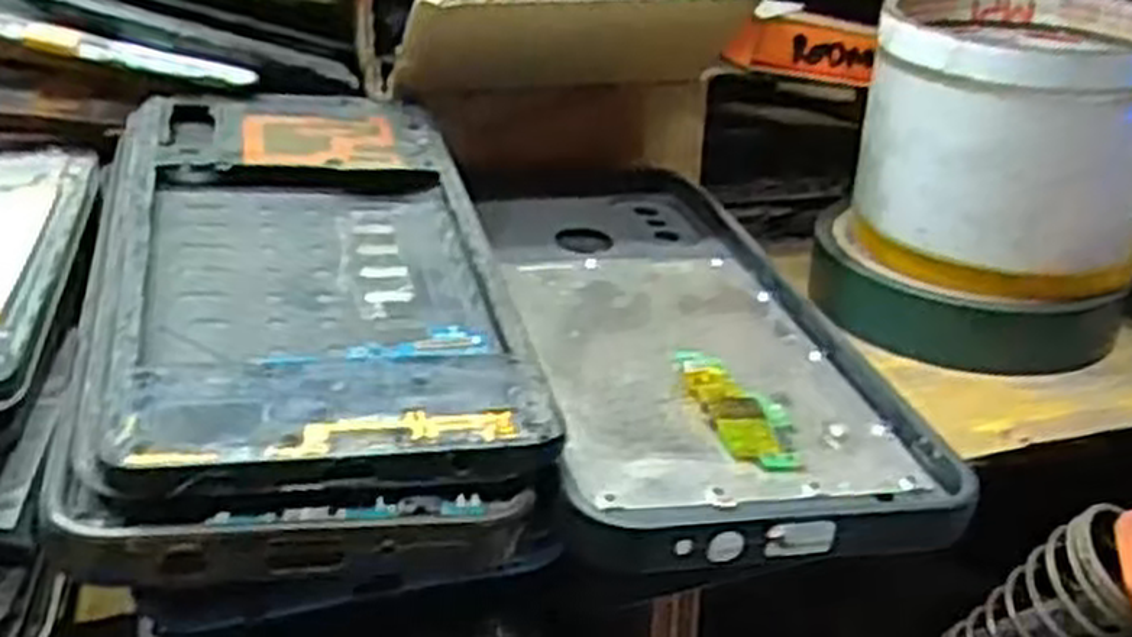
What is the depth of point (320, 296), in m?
0.231
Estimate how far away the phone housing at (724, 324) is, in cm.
26.7
